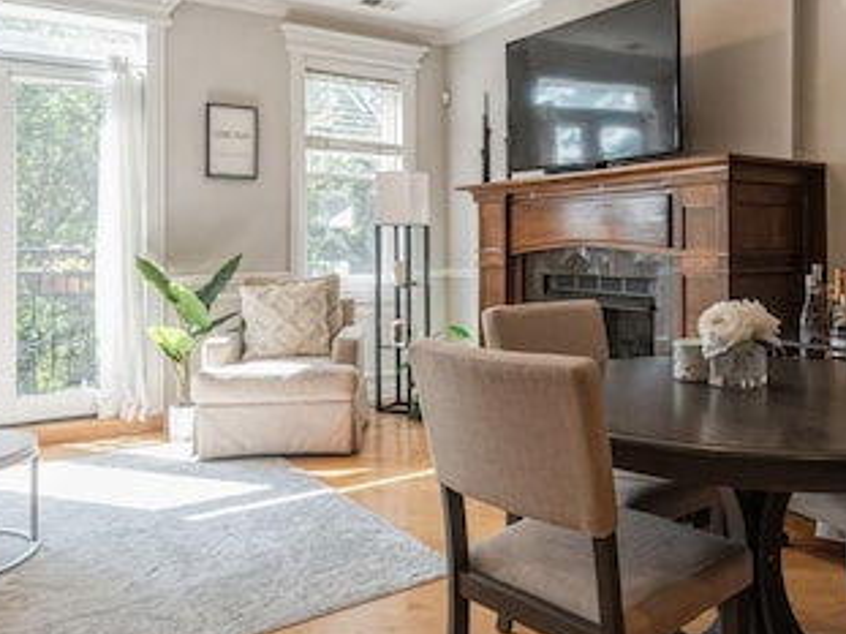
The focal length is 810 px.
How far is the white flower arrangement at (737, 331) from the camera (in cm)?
185.5
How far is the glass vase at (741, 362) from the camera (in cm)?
190.0
